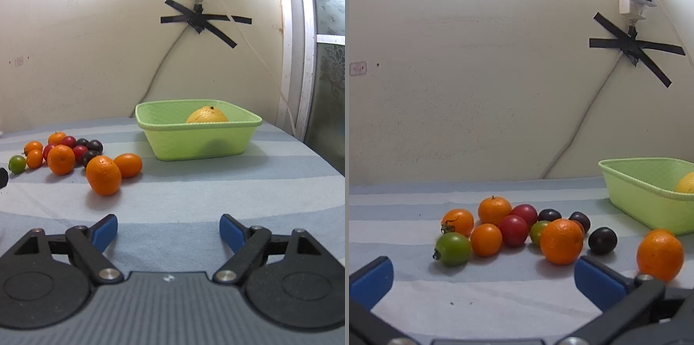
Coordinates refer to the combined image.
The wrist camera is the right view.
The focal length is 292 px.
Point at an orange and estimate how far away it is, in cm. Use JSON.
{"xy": [561, 241], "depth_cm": 23.1}
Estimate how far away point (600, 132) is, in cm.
50.8
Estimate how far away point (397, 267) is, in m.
0.244
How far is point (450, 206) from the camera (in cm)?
38.6
